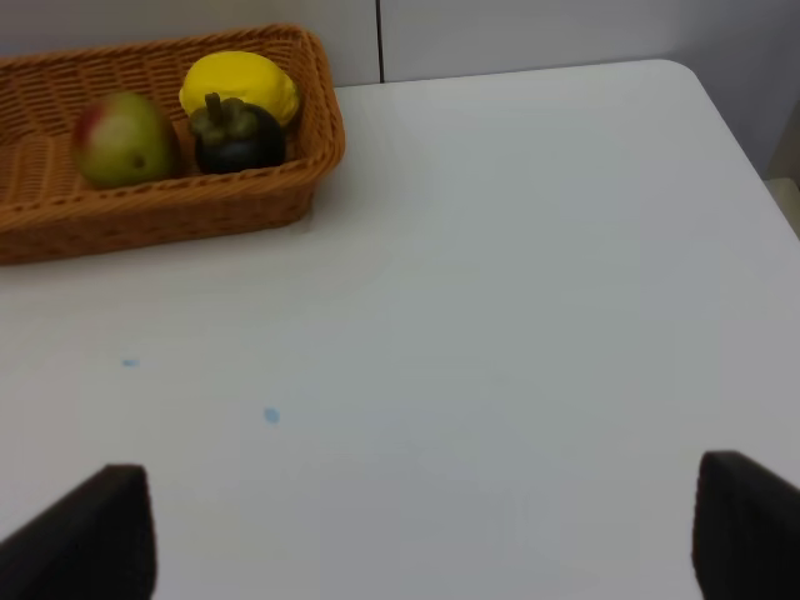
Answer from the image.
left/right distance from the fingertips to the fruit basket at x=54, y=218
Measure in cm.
left 22.0 cm
